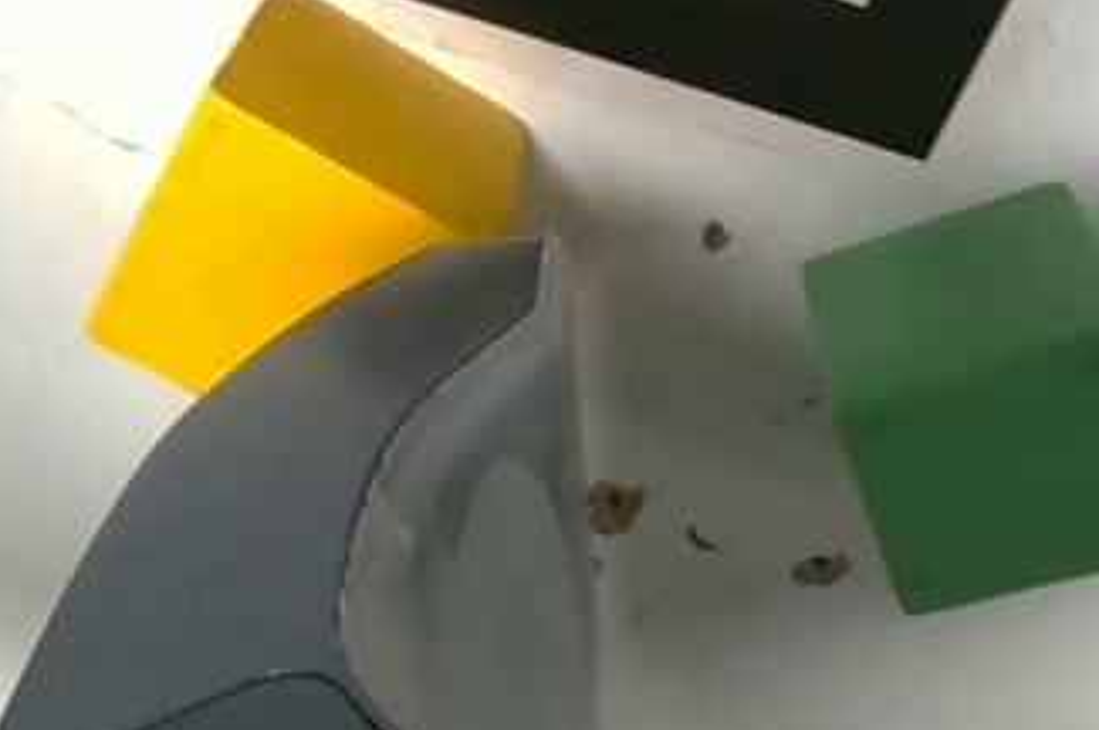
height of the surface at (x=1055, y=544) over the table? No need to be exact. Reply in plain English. It's 4 cm up.
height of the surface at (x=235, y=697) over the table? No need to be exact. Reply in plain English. Its height is 13 cm.
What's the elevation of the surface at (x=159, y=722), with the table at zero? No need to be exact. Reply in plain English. Its height is 13 cm.
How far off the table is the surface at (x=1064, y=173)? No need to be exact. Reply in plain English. It's 0 cm up.
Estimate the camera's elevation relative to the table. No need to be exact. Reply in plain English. The camera is at 18 cm.
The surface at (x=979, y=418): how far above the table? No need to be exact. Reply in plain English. Its height is 4 cm.
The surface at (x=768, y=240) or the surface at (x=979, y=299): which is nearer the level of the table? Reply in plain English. It's the surface at (x=768, y=240).
